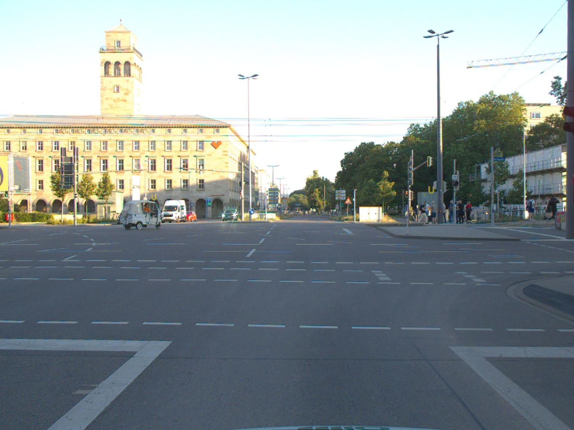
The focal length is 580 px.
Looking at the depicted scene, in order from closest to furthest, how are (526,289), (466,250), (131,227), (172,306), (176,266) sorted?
1. (172,306)
2. (526,289)
3. (176,266)
4. (466,250)
5. (131,227)

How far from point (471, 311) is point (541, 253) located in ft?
34.5

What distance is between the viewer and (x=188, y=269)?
14.5 metres

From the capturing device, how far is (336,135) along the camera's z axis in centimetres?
3621

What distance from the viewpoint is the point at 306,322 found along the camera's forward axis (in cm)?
805

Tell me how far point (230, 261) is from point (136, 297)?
6.29 metres

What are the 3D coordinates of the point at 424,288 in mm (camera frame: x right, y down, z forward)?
(2737, 1384, 11378)

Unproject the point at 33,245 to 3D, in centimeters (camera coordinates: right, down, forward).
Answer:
(-993, 116, 2321)

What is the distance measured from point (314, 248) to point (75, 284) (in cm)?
1058

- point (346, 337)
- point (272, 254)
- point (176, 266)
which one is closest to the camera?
point (346, 337)

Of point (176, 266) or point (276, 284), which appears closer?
point (276, 284)

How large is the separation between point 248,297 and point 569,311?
5.18 m

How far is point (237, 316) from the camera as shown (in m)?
8.40

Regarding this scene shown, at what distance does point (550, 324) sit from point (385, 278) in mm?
5053

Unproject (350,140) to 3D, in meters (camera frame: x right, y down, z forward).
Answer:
(4.30, -4.81, 39.12)

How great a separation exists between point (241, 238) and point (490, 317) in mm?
18799

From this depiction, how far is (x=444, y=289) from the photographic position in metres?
11.3

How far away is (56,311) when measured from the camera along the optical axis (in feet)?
28.6

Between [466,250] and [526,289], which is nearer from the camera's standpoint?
[526,289]

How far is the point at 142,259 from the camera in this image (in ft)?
55.6

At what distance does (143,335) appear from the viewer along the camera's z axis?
23.3ft

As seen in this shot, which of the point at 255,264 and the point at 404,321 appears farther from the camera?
the point at 255,264

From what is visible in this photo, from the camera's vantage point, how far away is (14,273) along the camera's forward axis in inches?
530
